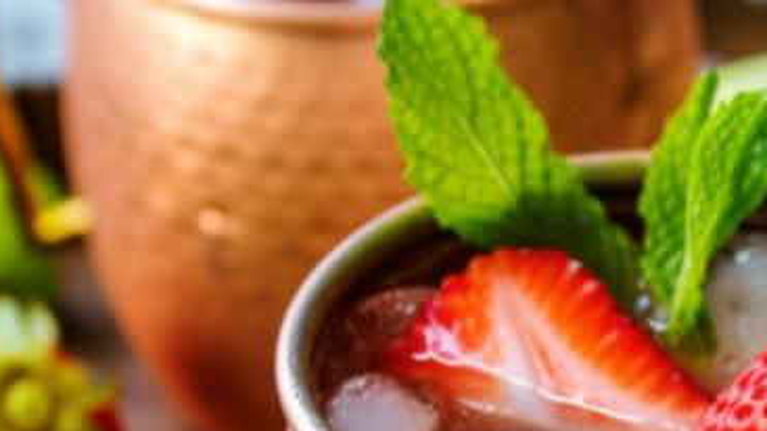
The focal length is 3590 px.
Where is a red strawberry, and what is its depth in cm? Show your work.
Position in the image: (548, 352)
Endpoints: (423, 308), (701, 413)
Apparent size = sqrt((701 - 423)^2 + (413 - 308)^2) = 297 px
Actual size ≈ 3.4 cm
Depth = focal length * actual size / apparent size = 3590 * 3.4 / 297 = 41.1 cm
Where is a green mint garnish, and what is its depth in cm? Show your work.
Position in the image: (707, 193)
Endpoints: (661, 333), (749, 93)
Apparent size = sqrt((749 - 661)^2 + (333 - 93)^2) = 256 px
Actual size ≈ 2.9 cm
Depth = focal length * actual size / apparent size = 3590 * 2.9 / 256 = 40.7 cm
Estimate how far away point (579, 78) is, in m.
0.49
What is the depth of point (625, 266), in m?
0.43
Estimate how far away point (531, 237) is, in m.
0.42
